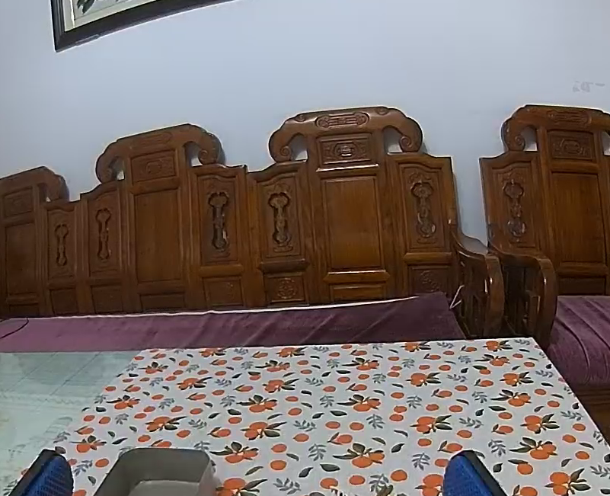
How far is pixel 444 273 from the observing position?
1508mm

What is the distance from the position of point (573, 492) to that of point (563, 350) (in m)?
0.617

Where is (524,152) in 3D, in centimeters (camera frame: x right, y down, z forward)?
(75.8, -35.5, 148.5)

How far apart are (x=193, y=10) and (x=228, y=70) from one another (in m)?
0.297

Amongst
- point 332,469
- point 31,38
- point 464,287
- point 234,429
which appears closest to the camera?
point 332,469

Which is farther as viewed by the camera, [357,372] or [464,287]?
[464,287]

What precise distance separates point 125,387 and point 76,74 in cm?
148.3

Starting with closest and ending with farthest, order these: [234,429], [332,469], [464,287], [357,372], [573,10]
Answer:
[332,469]
[234,429]
[357,372]
[464,287]
[573,10]

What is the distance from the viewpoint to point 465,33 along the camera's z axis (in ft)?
4.877

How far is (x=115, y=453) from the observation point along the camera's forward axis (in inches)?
23.55

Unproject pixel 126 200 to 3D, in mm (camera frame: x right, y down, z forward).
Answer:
(-680, -202, 1723)

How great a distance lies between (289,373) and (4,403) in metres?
0.591

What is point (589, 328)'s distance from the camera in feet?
3.536

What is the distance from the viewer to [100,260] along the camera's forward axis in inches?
68.06

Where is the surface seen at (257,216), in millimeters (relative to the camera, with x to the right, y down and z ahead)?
(-163, -113, 1636)

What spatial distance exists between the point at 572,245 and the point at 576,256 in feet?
0.131

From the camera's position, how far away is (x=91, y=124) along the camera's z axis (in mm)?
1746

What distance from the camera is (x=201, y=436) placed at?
639 millimetres

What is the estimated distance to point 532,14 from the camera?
1.427 metres

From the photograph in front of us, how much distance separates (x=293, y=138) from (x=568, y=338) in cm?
108.3

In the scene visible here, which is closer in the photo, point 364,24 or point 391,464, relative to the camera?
point 391,464

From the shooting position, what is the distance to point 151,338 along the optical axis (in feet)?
4.476

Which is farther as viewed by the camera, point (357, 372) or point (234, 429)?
point (357, 372)
